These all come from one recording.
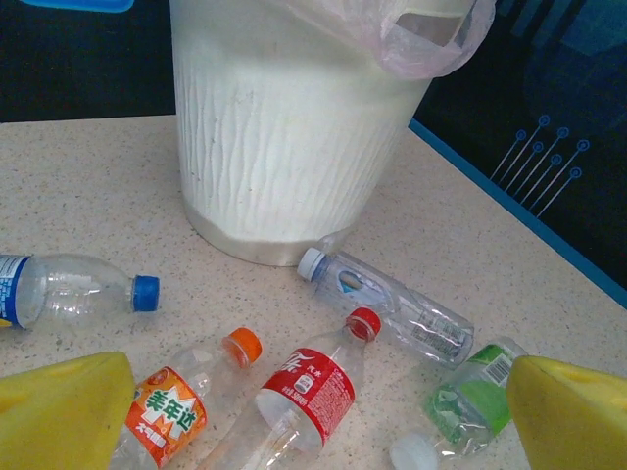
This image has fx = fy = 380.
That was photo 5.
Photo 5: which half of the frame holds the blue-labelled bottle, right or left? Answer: right
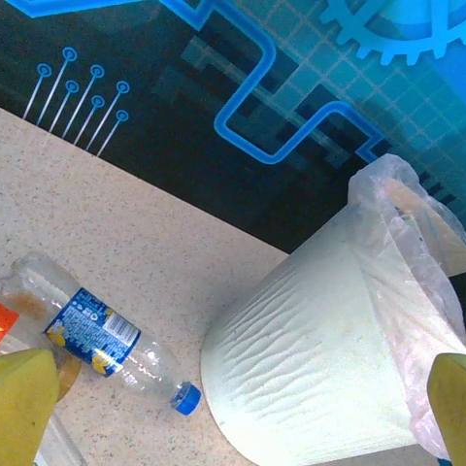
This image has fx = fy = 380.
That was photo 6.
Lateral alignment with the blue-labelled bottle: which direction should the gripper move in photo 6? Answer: left
